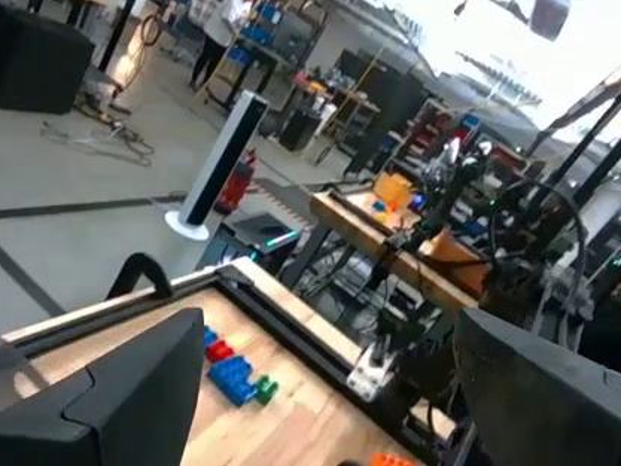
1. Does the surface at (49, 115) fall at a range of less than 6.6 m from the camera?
yes
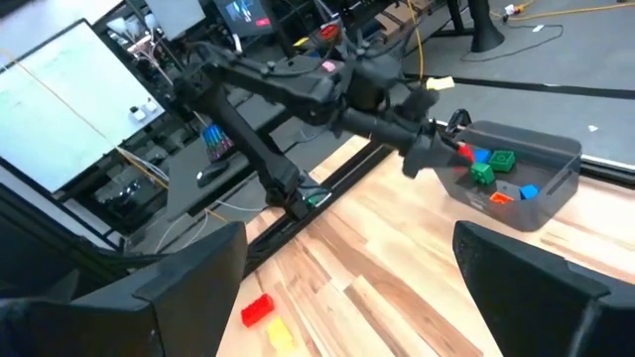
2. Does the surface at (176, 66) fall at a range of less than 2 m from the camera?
no
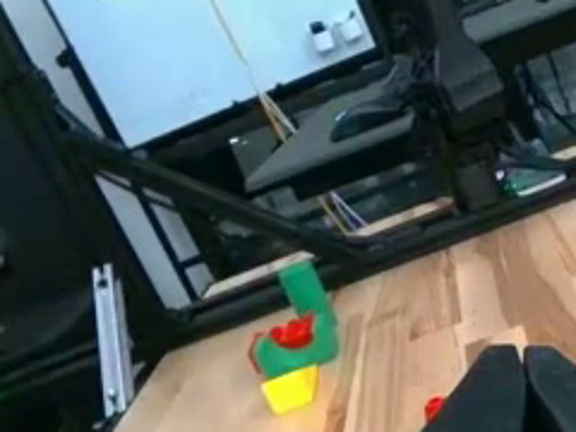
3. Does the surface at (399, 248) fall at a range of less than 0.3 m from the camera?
no
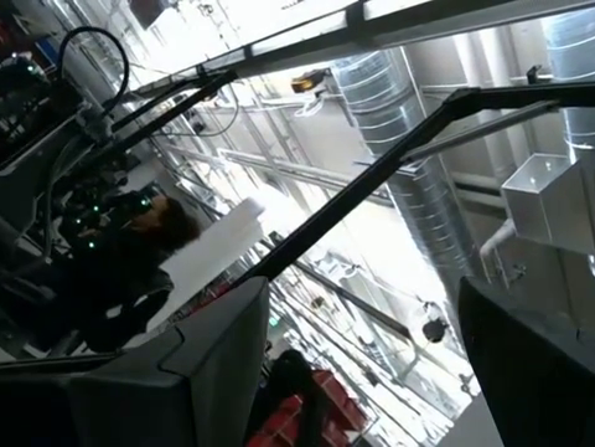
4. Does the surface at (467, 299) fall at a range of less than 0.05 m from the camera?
no
